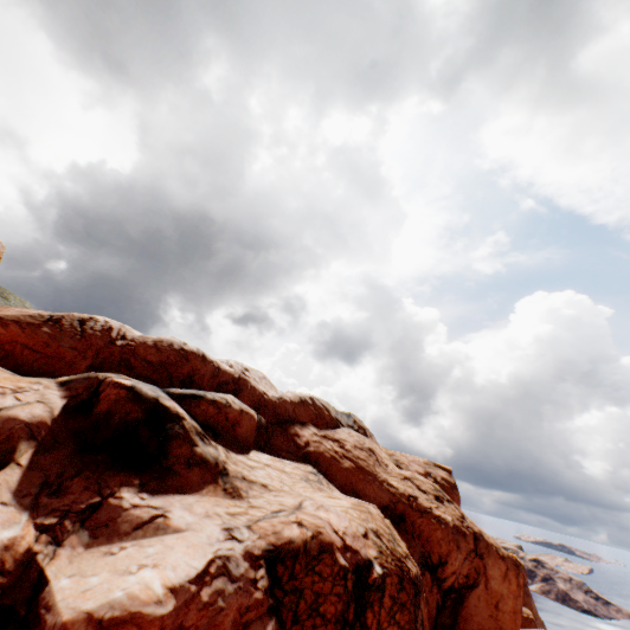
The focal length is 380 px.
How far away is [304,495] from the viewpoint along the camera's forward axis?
2059 cm

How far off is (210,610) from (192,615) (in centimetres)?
62

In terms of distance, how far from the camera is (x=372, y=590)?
1594cm

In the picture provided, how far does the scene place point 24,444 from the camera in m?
16.0

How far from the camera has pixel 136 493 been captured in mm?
16940

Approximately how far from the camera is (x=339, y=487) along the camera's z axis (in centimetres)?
2821

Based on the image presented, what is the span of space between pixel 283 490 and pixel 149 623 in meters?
10.4

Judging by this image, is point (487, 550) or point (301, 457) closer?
point (301, 457)

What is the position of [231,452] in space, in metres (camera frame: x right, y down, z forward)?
(-5.10, 8.33, 22.79)

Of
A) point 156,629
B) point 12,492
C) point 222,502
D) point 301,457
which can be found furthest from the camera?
point 301,457

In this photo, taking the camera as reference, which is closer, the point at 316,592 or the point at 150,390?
the point at 316,592

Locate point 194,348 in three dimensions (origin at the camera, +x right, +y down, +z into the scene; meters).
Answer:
(-9.35, 2.66, 28.81)

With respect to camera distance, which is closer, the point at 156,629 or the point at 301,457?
the point at 156,629

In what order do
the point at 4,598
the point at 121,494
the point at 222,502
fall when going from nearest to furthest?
the point at 4,598, the point at 121,494, the point at 222,502

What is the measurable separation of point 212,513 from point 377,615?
25.9 ft

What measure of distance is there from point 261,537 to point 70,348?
61.8 ft

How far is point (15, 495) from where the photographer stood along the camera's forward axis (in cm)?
1411

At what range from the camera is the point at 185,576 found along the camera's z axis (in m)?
12.6

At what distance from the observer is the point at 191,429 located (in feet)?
70.3

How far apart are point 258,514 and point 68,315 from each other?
2055cm

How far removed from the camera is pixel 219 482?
19452 mm

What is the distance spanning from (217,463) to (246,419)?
6138 millimetres

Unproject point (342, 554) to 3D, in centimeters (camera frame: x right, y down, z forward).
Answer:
(109, 994, 1606)
